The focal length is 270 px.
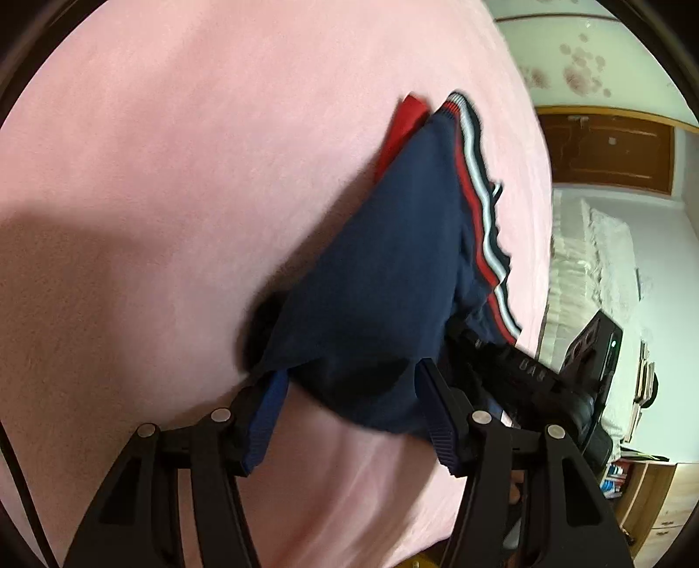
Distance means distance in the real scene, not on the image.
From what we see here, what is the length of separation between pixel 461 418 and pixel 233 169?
12.0cm

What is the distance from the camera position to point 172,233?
2.99 inches

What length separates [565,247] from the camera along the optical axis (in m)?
1.13

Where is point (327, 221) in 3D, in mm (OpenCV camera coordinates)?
(-10, -34, 119)

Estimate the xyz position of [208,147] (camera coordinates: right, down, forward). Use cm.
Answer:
(-5.1, -5.4, 7.8)

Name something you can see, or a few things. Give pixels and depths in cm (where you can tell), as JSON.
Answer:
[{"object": "pink fleece bed cover", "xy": [175, 175], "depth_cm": 7.2}, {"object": "brown wooden door", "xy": [607, 149]}]

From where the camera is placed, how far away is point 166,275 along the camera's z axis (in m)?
0.08

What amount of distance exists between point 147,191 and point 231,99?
0.05 metres

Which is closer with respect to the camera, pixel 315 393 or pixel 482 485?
pixel 482 485

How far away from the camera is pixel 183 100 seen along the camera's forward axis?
6.6 cm

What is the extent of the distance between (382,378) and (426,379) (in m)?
0.03

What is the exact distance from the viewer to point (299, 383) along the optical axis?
0.389 ft

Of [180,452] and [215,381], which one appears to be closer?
[180,452]

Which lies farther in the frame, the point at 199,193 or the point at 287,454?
the point at 287,454

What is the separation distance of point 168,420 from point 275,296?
0.221 feet

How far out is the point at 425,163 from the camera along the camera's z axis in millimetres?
133

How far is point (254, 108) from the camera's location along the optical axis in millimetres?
86

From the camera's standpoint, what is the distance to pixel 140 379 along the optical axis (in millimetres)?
71
